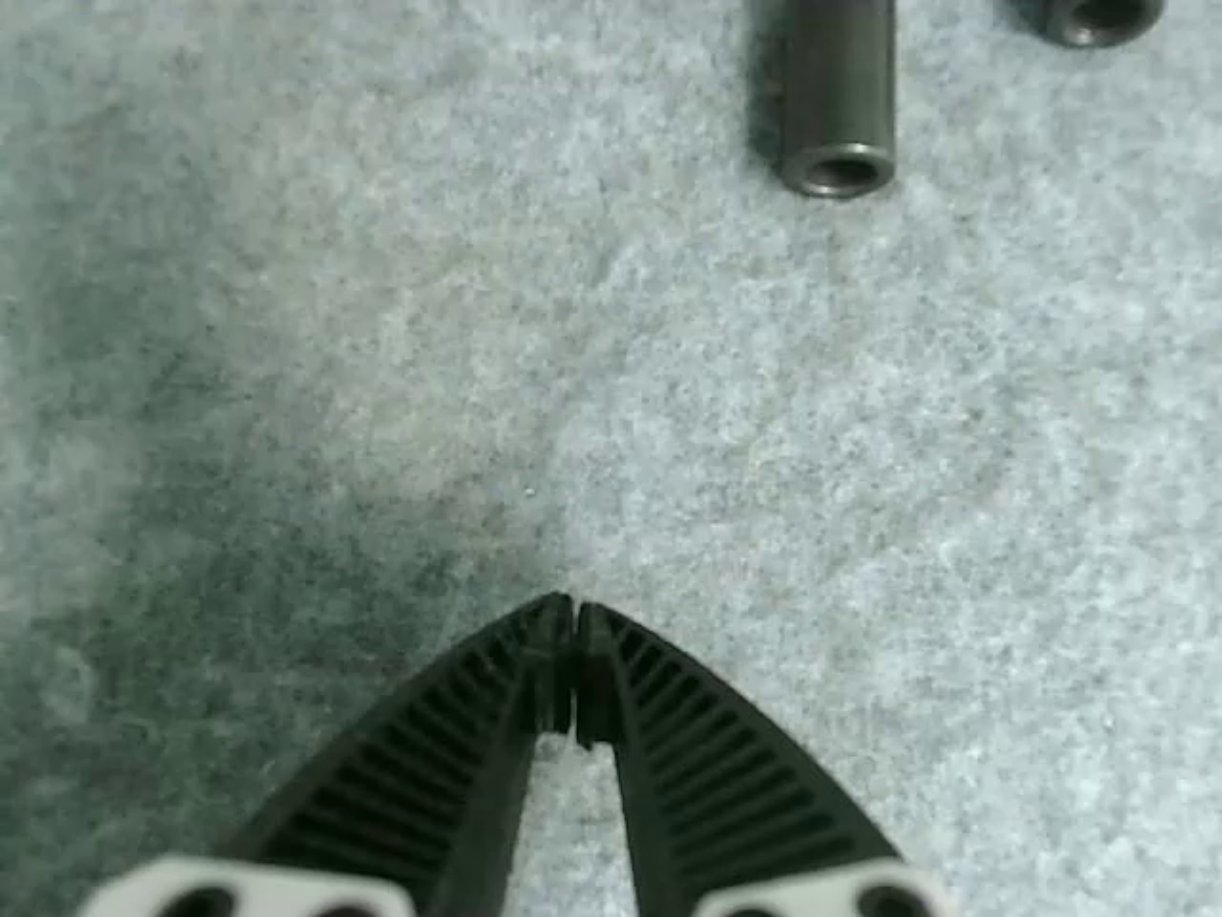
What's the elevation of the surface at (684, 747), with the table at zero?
3.7 cm
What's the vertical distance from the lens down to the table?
13.6 cm
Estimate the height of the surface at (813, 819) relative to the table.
4.7 cm
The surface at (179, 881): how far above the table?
6.2 cm
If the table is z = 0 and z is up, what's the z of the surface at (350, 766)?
4.3 cm
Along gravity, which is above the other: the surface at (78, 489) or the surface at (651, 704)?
The surface at (651, 704)
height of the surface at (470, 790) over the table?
4.4 cm
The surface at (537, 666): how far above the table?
2.4 cm
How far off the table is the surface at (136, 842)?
0.0 cm
